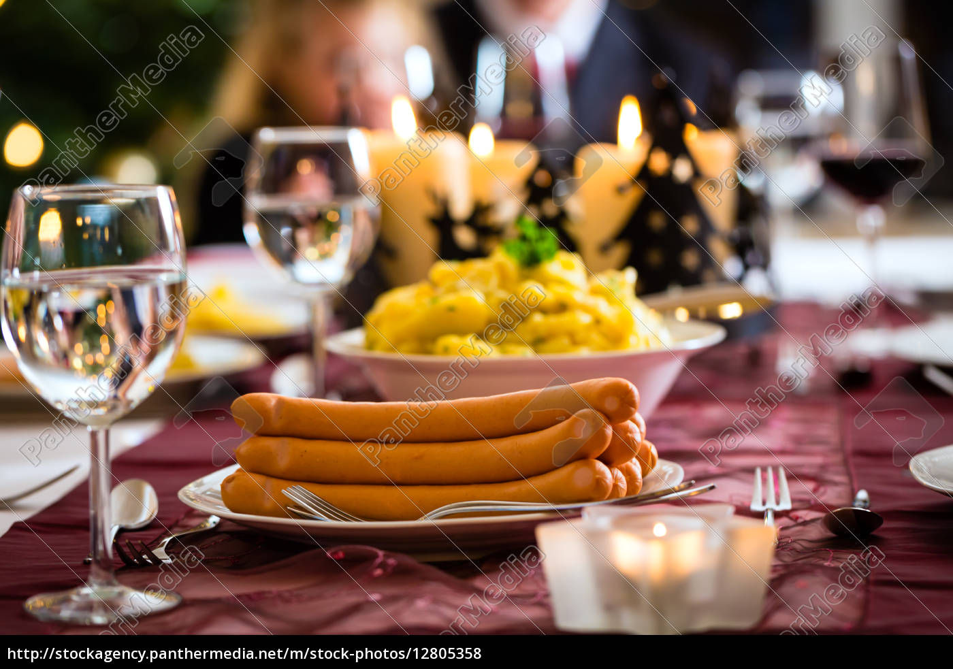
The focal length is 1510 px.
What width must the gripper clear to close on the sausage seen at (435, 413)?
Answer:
approx. 0.022 m
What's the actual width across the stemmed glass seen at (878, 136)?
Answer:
approx. 0.079 m
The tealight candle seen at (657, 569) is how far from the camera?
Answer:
approx. 0.579 m
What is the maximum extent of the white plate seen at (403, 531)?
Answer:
approx. 0.221 m
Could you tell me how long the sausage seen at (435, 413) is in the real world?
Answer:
approx. 0.183 m
